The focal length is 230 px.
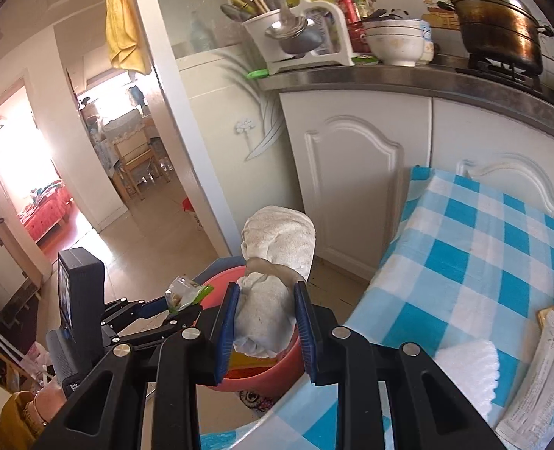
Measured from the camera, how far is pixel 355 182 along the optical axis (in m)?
0.58

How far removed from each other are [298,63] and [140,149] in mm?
2178

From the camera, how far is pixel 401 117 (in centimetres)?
38.8

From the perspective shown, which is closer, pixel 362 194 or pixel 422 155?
pixel 422 155

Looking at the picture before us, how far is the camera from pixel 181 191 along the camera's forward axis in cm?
208.1

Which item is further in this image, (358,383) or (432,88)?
(432,88)

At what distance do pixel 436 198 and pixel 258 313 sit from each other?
1.169ft

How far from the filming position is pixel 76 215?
2682mm

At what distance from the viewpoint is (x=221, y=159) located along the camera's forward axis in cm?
63.1

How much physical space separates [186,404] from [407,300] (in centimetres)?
23.6

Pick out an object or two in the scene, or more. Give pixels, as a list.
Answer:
- blue-and-white checked cloth [488, 253]

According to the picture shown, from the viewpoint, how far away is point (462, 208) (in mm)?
286

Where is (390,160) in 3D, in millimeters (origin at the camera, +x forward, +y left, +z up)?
(469, -257, 147)

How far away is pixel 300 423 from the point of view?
0.14 m

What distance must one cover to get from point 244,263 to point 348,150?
369mm

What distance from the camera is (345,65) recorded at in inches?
15.01

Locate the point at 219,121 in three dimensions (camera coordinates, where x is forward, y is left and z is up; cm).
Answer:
(58.5, 15.7, 28.6)

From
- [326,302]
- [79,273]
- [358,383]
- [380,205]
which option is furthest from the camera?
[326,302]
